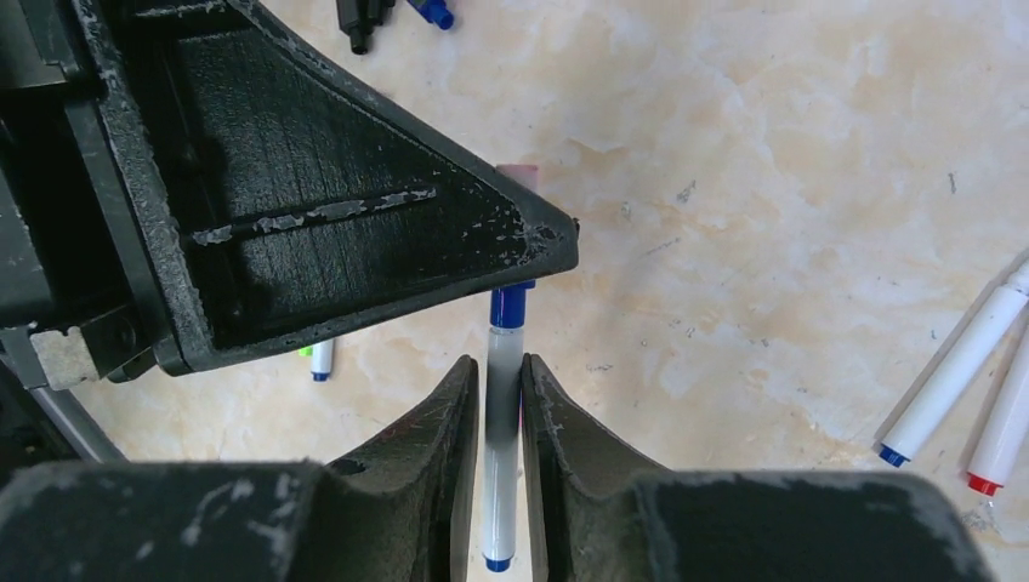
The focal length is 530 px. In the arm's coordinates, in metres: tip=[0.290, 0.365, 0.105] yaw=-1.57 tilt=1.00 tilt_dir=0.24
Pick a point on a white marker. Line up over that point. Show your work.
White marker: at (951, 376)
Going straight down, the gripper lands at: (500, 366)
Error right in the image ~ 0.135 m
Error up in the image ~ -0.004 m
Image right, in the arm's axes = (cos(yaw), sin(yaw)) = (cos(-1.57), sin(-1.57)) = (0.001, -1.000)
Image up, in the arm's axes = (-sin(yaw), cos(yaw)) = (1.000, 0.001)
Move = error right * image right + error up * image up = 0.135 * (0.001, -1.000) + (-0.004) * (1.000, 0.001) = (-0.004, -0.135) m
Target = tip + move = (0.290, 0.365) + (-0.004, -0.135) = (0.286, 0.230) m
Length of the move = sqrt((-0.004)**2 + (-0.135)**2) = 0.135 m
Lined up already (within 0.02 m)? 0.135 >= 0.02, so no
